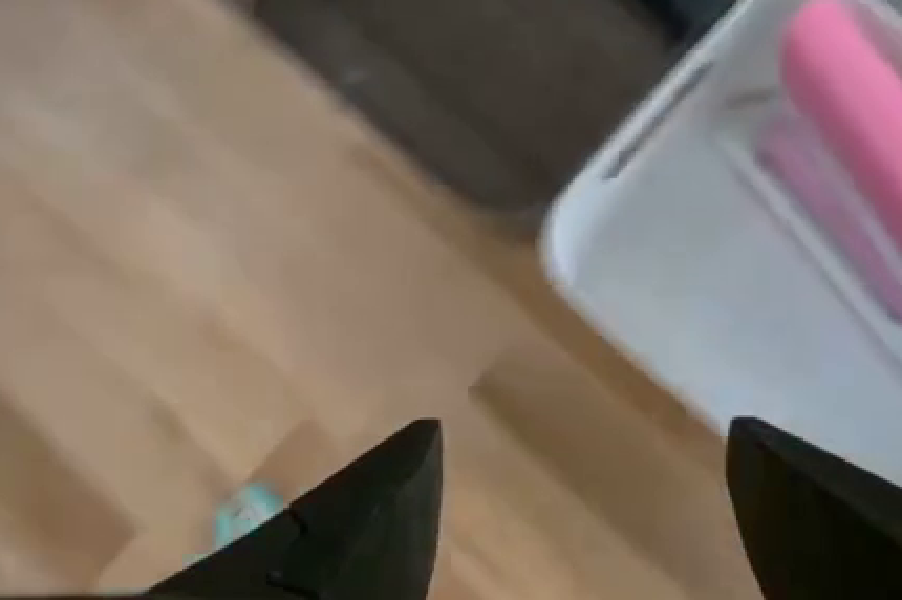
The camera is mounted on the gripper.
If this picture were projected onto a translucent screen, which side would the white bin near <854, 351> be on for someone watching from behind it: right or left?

Left.

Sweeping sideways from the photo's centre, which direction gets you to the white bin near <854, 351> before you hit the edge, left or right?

Right.

